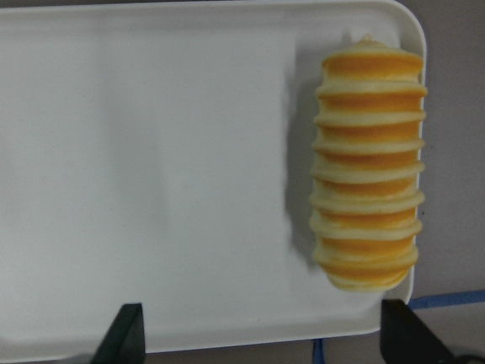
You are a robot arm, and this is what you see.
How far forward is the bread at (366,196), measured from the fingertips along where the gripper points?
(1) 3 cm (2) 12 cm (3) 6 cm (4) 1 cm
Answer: 3
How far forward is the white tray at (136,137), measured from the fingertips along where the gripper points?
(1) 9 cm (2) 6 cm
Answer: 1
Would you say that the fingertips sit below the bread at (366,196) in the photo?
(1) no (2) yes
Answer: 2
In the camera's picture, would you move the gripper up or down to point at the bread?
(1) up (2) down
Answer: 1
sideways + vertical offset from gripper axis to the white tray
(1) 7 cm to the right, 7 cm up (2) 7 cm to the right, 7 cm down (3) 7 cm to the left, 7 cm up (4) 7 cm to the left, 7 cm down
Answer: 3
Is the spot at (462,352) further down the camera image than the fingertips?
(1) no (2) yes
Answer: 2
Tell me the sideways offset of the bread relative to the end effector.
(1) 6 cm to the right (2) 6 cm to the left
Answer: 1
